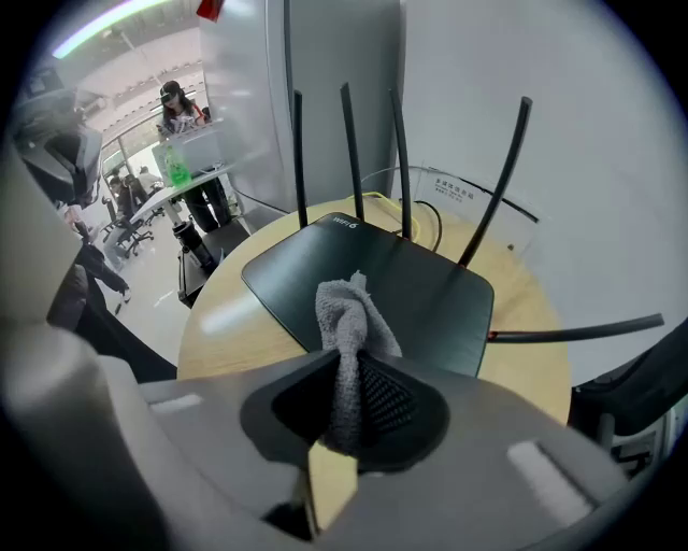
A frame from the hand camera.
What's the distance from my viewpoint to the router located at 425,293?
5.5 inches

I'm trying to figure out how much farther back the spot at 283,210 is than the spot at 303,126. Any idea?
5.2 inches

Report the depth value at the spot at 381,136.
19.5 inches

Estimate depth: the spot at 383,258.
6.7 inches

